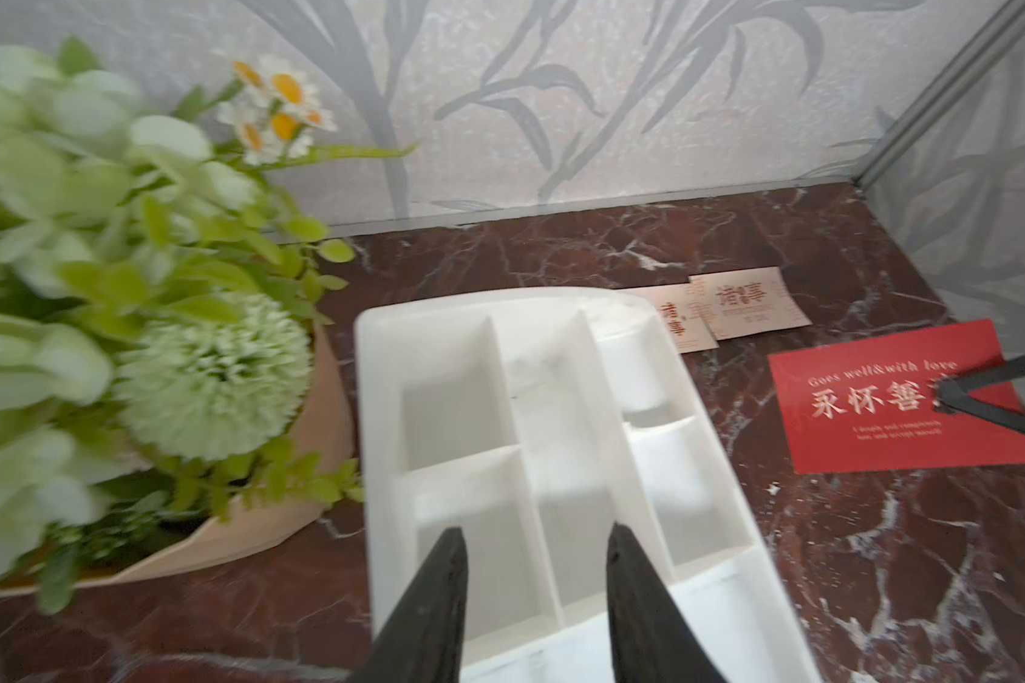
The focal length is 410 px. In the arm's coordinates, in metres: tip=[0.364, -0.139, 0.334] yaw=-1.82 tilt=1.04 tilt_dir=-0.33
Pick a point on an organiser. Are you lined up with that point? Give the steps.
Organiser: at (536, 428)
Spot straight below the gripper: (487, 581)
Gap right in the picture ≈ 0.016 m
Gap up in the picture ≈ 0.064 m
Picture right, in the arm's axes = (cos(yaw), sin(yaw)) = (cos(-1.82), sin(-1.82)) = (-0.247, -0.969)
Picture up, in the arm's axes = (-sin(yaw), cos(yaw)) = (0.969, -0.247)
Move = gap right × picture right + gap up × picture up = 0.016 × (-0.247, -0.969) + 0.064 × (0.969, -0.247) = (0.058, -0.031) m
Target = tip + move = (0.364, -0.139) + (0.058, -0.031) = (0.422, -0.170) m
Length of the move = √(0.058² + (-0.031)²) = 0.066 m
Lined up (within 0.02 m)? 0.066 ≥ 0.02, so no
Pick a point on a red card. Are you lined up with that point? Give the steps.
Red card: at (856, 393)
Spot straight below the gripper: (487, 581)
Gap right in the picture ≈ 0.281 m
Gap up in the picture ≈ 0.117 m
Picture right, in the arm's axes = (cos(yaw), sin(yaw)) = (cos(-1.82), sin(-1.82)) = (-0.247, -0.969)
Picture up, in the arm's axes = (-sin(yaw), cos(yaw)) = (0.969, -0.247)
Move = gap right × picture right + gap up × picture up = 0.281 × (-0.247, -0.969) + 0.117 × (0.969, -0.247) = (0.044, -0.301) m
Target = tip + move = (0.364, -0.139) + (0.044, -0.301) = (0.408, -0.440) m
Length of the move = √(0.044² + (-0.301)²) = 0.304 m
Lined up (within 0.02 m)? 0.304 ≥ 0.02, so no
